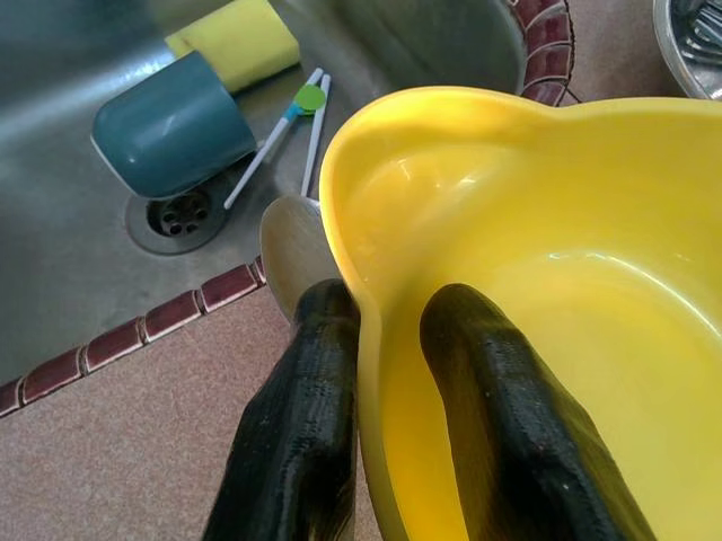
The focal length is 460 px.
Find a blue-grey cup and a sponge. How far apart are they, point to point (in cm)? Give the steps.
Blue-grey cup: pixel (174, 129), depth ≈ 29.8 cm
Sponge: pixel (244, 40), depth ≈ 37.5 cm
Offset across the image ≈ 10.2 cm
Depth offset = 37.5 - 29.8 = 7.7 cm
Distance = √(offset across the image² + depth offset²) = √(10.2² + 7.7²) = 12.8 cm
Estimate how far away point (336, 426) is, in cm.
5.9
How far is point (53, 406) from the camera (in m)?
0.138
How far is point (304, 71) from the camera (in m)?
0.392
